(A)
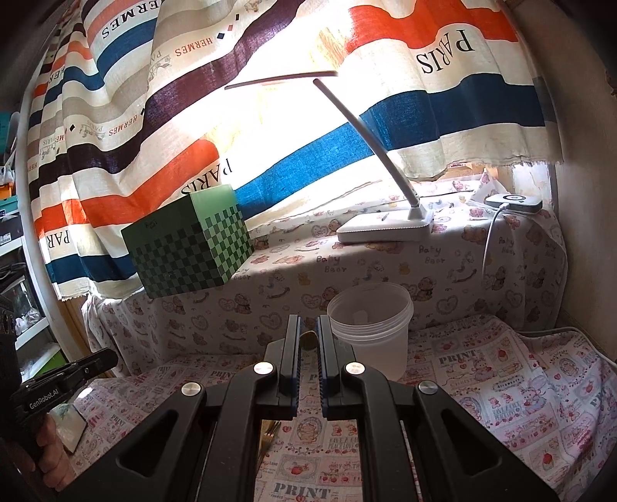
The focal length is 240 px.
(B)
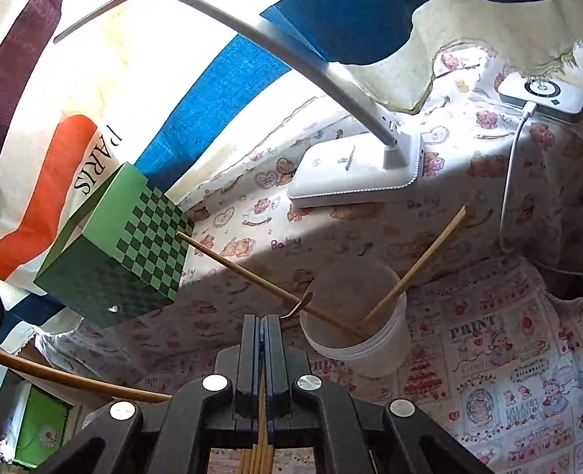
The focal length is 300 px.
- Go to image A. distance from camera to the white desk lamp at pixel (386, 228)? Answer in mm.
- around 281 mm
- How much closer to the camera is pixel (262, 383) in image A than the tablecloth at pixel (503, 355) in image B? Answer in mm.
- 155 mm
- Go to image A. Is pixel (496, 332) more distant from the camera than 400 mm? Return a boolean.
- false
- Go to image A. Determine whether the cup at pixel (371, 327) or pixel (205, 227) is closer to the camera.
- the cup at pixel (371, 327)
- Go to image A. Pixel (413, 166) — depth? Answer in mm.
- around 253 mm
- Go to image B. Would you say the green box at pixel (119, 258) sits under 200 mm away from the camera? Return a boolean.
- false
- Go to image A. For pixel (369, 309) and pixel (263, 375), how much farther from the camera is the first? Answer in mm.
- around 226 mm
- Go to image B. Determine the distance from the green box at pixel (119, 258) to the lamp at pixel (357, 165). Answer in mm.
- around 246 mm
